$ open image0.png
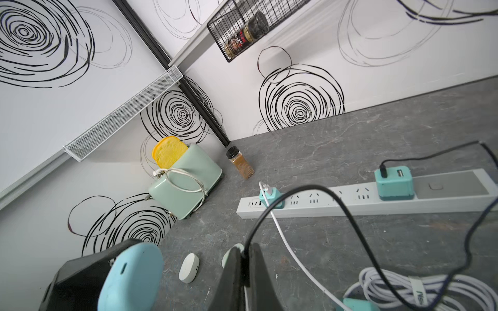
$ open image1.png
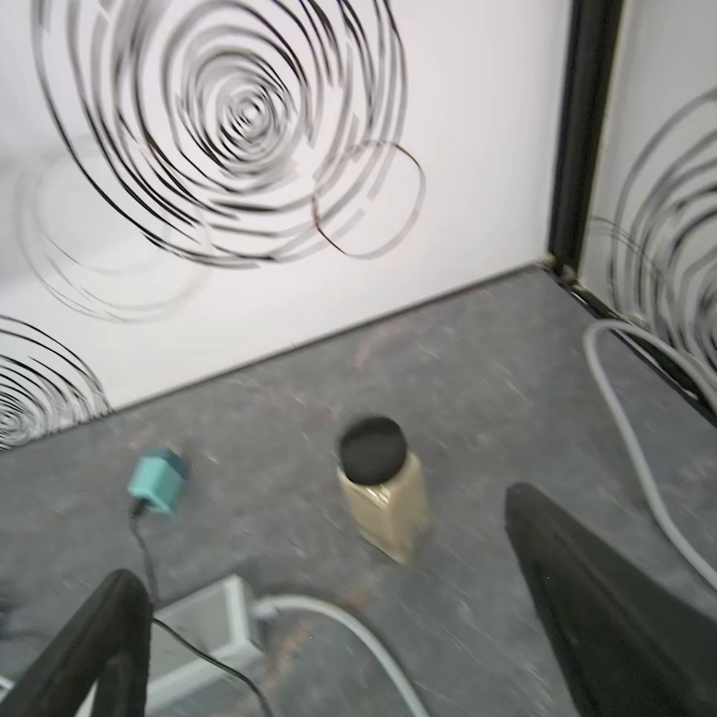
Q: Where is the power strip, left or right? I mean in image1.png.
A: Left.
